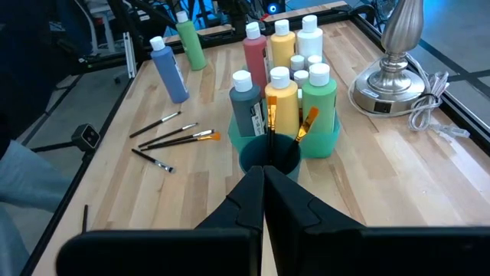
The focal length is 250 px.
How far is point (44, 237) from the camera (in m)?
0.426
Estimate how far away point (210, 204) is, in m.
0.413
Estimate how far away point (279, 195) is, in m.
0.078
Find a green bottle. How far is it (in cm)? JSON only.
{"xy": [320, 87], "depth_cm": 34.9}
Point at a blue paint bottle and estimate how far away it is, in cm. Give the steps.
Location: (162, 54)
Opposite edges: (154, 38), (183, 100)
Size in the image = √((183 - 154)² + (100 - 38)²) = 68 px
Physical size ≈ 16.3 cm
Depth = focal length · physical size / size in the image = 250 · 16.3 / 68 = 59.9 cm
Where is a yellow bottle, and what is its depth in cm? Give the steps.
Location: (283, 38)
Opposite edges: (272, 43), (294, 43)
Size in the image = 294 - 272 = 22 px
Physical size ≈ 4.4 cm
Depth = focal length · physical size / size in the image = 250 · 4.4 / 22 = 50.0 cm
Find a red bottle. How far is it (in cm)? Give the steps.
Location: (256, 41)
Opposite edges: (246, 61), (267, 58)
Size in the image = √((267 - 246)² + (61 - 58)²) = 21 px
Physical size ≈ 4.5 cm
Depth = focal length · physical size / size in the image = 250 · 4.5 / 21 = 53.6 cm
